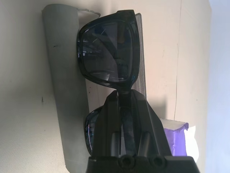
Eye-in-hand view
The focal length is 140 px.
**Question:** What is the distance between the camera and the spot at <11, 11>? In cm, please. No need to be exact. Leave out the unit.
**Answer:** 11

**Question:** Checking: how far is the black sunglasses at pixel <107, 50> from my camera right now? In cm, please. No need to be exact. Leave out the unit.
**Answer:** 12

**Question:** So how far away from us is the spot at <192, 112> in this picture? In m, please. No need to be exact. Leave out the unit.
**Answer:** 0.46

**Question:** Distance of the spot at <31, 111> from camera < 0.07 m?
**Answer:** no

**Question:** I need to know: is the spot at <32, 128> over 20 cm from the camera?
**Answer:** no

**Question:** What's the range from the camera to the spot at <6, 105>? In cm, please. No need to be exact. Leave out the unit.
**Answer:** 11

